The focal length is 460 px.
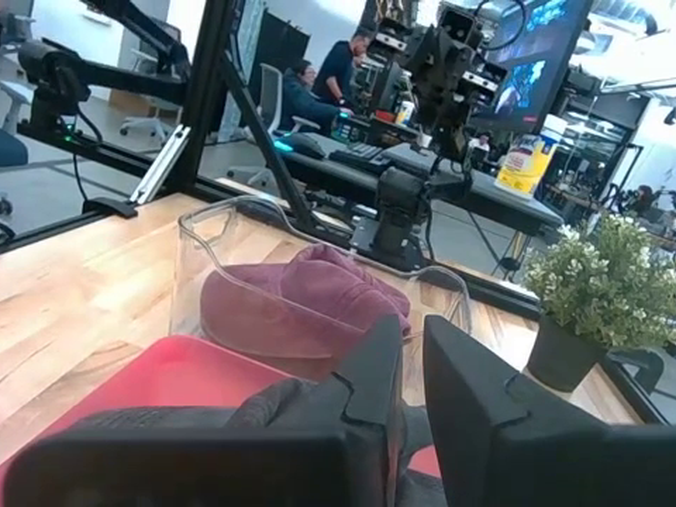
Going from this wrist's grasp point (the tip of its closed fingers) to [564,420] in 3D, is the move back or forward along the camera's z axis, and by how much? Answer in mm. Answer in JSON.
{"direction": "back", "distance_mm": 50}

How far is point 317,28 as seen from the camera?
425.6cm

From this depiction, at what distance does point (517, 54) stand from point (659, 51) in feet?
14.483

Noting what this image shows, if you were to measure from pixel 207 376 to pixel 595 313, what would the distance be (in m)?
0.403

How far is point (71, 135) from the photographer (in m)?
0.838

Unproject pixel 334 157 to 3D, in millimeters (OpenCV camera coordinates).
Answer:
(-6, -263, 1247)

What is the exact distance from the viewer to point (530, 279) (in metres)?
0.525

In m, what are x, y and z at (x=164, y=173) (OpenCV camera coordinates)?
(-0.275, -0.127, 0.748)

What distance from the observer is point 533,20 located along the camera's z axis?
1.101 meters

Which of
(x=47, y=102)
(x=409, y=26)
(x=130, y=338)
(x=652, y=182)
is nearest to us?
(x=130, y=338)

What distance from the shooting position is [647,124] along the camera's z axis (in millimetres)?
4523

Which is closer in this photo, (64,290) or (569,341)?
(64,290)

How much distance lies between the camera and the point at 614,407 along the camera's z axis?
55.8 centimetres

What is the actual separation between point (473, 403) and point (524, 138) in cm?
113.1

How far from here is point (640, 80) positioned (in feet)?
14.591

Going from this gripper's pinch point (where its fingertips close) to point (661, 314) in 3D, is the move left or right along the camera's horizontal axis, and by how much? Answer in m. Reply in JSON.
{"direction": "right", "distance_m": 0.331}

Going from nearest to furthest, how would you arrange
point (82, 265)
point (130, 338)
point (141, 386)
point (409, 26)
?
point (141, 386) → point (130, 338) → point (82, 265) → point (409, 26)

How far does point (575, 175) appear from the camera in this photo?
15.720 ft

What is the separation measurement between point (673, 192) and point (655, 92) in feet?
3.542

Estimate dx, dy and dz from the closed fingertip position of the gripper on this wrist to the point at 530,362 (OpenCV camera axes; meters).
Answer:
(0.234, 0.125, 0.469)

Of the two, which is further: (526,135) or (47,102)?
(526,135)

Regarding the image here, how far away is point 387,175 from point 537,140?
20.55 inches

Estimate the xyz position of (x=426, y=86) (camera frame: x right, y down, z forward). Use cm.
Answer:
(11.6, -21.8, 58.7)

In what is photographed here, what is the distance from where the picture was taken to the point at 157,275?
0.517 m

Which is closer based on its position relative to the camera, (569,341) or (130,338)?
(130,338)

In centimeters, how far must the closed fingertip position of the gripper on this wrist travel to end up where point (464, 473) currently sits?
3.7

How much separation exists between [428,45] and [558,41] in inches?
21.87
